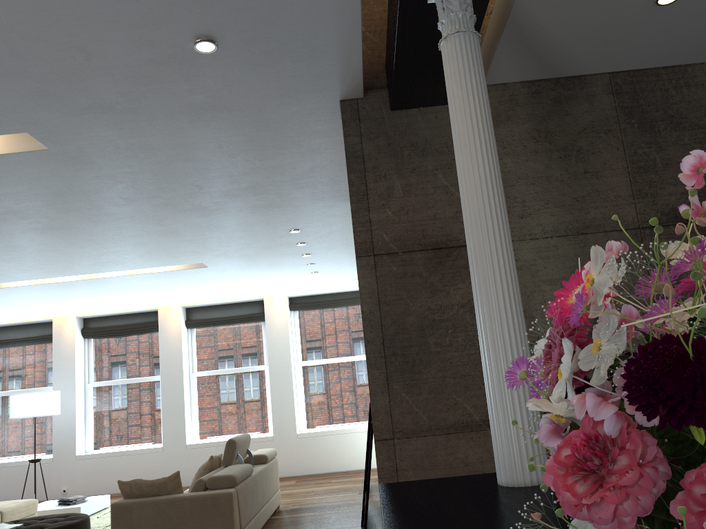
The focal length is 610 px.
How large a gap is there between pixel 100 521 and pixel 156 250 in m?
3.53

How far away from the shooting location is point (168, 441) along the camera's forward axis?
399 inches

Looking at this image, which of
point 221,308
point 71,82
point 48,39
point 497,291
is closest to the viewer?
point 497,291

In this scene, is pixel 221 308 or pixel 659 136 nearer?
pixel 659 136

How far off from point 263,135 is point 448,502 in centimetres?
282

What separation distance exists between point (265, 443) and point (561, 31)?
27.8ft

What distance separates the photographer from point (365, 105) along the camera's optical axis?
143 inches

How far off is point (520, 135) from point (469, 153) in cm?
147

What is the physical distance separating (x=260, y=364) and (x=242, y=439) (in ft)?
14.6

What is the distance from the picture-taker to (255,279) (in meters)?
8.88

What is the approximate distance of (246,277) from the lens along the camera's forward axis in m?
8.66

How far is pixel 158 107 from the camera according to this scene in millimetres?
3526

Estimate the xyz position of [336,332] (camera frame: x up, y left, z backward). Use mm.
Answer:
(-1198, 286, -10789)

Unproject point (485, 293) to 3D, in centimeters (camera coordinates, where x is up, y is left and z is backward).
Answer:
(-10, -47, -216)

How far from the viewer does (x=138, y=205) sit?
5.18 meters

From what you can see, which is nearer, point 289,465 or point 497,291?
point 497,291

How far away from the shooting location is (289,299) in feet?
35.6

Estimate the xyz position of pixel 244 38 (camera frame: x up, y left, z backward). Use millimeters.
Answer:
(1085, 520, -2930)

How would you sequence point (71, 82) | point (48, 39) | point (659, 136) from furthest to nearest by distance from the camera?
point (659, 136), point (71, 82), point (48, 39)

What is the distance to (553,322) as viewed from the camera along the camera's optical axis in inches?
26.1

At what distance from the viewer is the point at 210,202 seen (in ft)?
17.4

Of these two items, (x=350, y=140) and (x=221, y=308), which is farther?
(x=221, y=308)

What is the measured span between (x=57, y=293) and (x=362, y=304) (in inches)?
259
